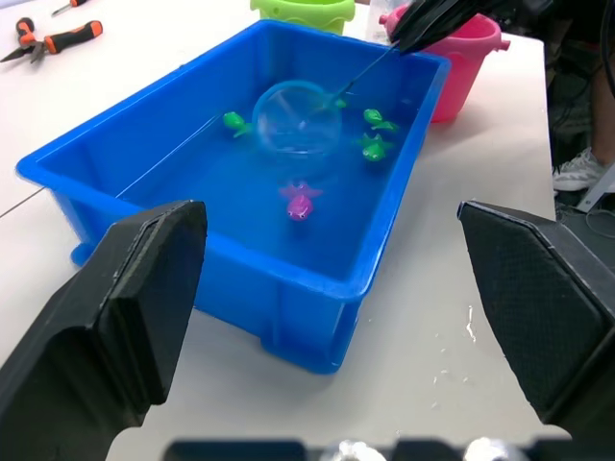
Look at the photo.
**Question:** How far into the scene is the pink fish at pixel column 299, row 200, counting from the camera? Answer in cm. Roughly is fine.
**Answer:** 27 cm.

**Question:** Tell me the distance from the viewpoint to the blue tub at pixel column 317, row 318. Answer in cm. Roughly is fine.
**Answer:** 17 cm.

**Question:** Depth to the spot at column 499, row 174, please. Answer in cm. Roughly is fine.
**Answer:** 35 cm.

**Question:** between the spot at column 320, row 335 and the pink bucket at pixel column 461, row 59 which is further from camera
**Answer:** The pink bucket at pixel column 461, row 59.

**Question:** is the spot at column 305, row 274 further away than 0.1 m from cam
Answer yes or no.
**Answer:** Yes.

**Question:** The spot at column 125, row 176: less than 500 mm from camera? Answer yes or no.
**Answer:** Yes.

